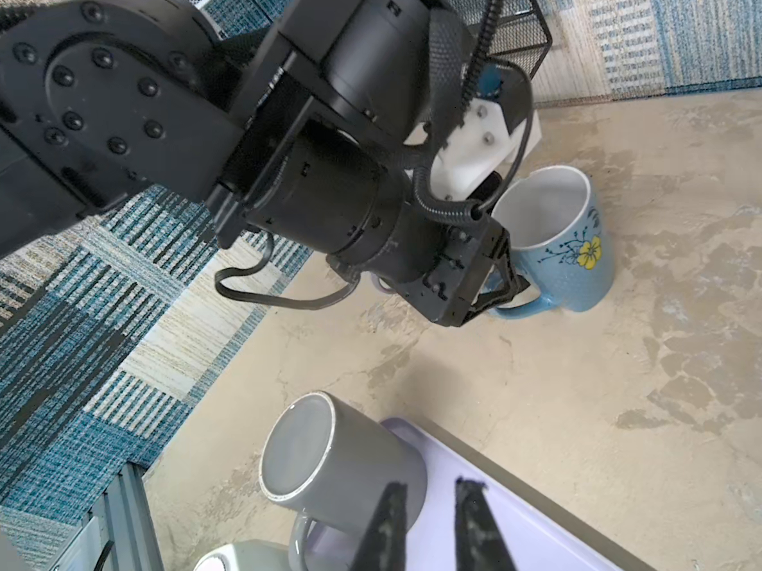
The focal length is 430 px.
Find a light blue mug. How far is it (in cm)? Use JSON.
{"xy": [547, 211], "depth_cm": 38.2}
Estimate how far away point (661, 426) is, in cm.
29.9
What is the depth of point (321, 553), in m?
0.387
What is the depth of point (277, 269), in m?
0.778
